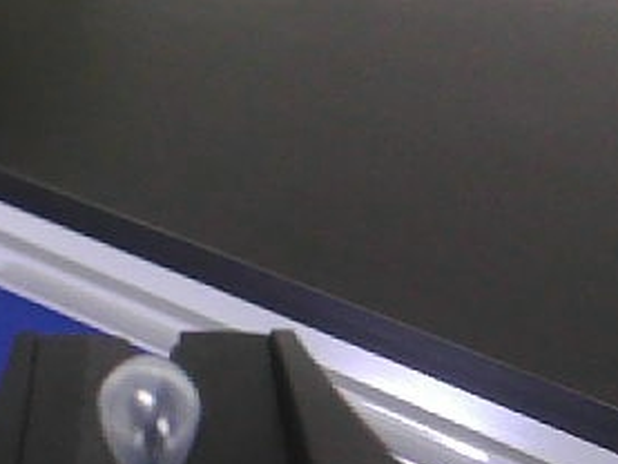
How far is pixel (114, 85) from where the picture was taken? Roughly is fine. 76 cm.
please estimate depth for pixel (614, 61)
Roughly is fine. 91 cm.
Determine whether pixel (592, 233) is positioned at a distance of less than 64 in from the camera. Yes.
